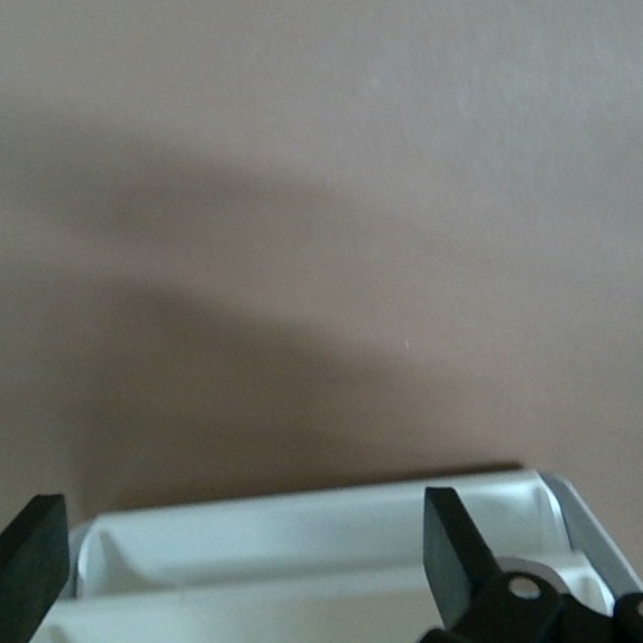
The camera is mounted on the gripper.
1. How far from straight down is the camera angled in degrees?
18
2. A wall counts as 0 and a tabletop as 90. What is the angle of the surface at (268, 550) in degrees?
72
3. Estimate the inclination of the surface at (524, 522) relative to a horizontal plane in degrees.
57
